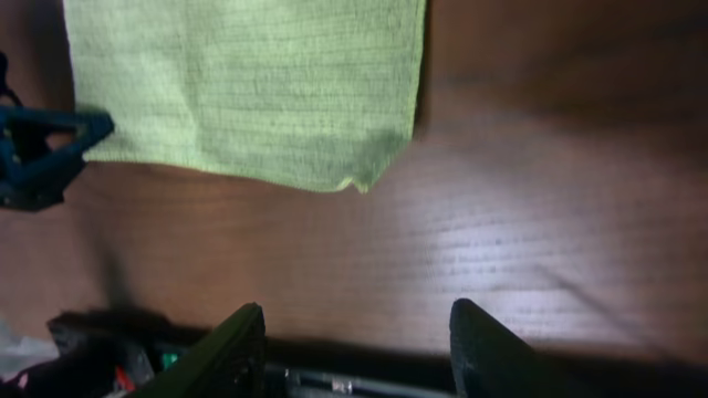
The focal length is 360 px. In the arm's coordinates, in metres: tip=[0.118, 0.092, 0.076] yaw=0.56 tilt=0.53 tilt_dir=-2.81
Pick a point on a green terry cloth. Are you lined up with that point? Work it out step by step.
Green terry cloth: at (257, 88)
Going straight down, the gripper lands at: (446, 221)
Error right in the picture: about -0.113 m
Error up in the picture: about 0.058 m
Picture right, in the arm's axes = (cos(yaw), sin(yaw)) = (cos(0.56), sin(0.56)) = (0.847, 0.531)
Picture up, in the arm's axes = (-sin(yaw), cos(yaw)) = (-0.531, 0.847)
Move = error right * picture right + error up * picture up = -0.113 * (0.847, 0.531) + 0.058 * (-0.531, 0.847) = (-0.127, -0.011) m
Target = tip + move = (0.118, 0.092) + (-0.127, -0.011) = (-0.009, 0.081) m
Length of the move = sqrt((-0.127)^2 + (-0.011)^2) = 0.127 m
Lined up (within 0.02 m)? 0.127 >= 0.02, so no
